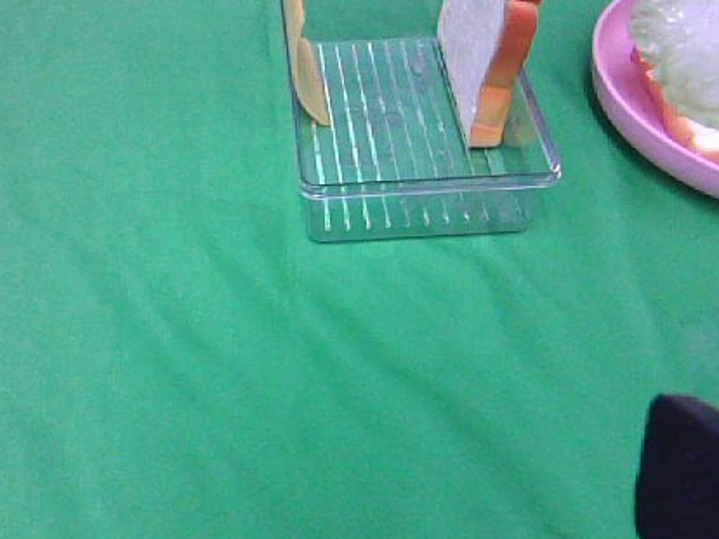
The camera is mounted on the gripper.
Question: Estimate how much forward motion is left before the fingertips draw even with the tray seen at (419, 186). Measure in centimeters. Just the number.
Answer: 31.4

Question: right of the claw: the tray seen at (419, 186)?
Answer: yep

